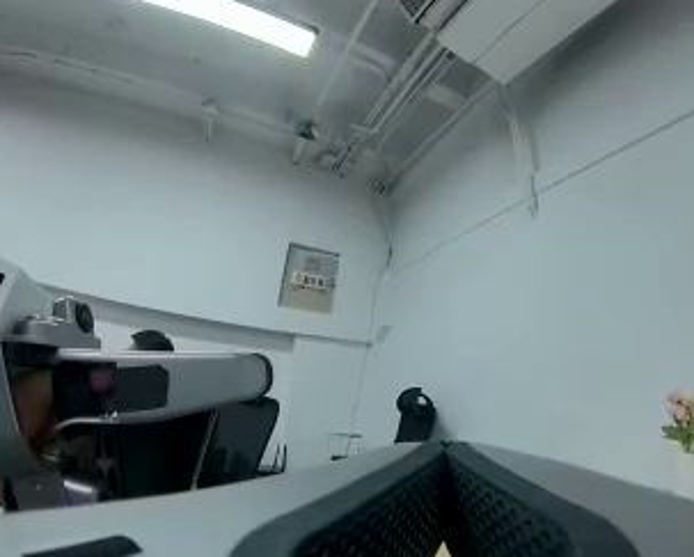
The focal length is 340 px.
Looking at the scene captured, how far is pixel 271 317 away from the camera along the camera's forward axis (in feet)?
9.429

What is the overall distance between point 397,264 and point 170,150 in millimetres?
2200

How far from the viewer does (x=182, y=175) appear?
9.400ft

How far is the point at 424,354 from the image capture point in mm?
2362

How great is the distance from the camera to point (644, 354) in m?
0.918

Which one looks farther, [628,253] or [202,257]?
[202,257]

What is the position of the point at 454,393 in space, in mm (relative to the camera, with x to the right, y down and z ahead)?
(625, 705, 1954)

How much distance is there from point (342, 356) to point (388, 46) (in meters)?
2.464

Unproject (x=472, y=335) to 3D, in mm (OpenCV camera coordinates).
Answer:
(721, 342, 1897)

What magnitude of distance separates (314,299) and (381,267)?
0.711 m

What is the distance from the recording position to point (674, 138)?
0.889 m

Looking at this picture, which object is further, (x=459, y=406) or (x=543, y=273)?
(x=459, y=406)

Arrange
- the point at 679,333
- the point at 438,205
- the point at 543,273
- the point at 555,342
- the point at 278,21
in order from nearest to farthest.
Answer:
1. the point at 679,333
2. the point at 555,342
3. the point at 543,273
4. the point at 278,21
5. the point at 438,205

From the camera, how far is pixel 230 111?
2658mm

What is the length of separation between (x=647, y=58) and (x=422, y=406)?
2242 millimetres

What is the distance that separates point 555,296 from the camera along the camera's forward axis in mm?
1374

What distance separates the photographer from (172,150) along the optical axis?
113.30 inches

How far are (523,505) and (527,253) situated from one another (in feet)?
5.851

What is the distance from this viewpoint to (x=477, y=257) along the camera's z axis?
1997mm

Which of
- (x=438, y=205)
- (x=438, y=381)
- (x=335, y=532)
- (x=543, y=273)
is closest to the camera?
(x=335, y=532)

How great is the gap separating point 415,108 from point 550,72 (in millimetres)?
1166

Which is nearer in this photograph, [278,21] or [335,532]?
[335,532]

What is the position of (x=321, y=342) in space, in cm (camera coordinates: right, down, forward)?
(-22.2, 54.0, 296.8)
